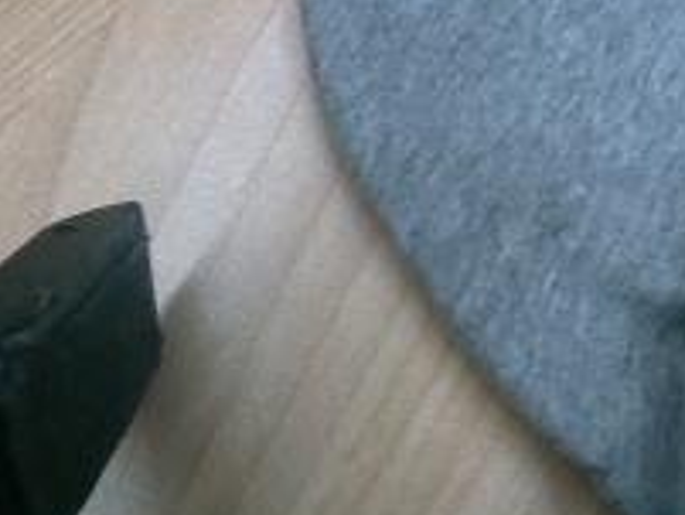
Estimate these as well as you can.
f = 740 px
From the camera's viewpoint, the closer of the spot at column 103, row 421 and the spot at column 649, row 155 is the spot at column 103, row 421.
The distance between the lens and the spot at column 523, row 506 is 3.7 in.
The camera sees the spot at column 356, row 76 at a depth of 4.5 in.
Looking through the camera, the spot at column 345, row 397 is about 3.9 in away.
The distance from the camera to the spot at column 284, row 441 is 3.8 in.
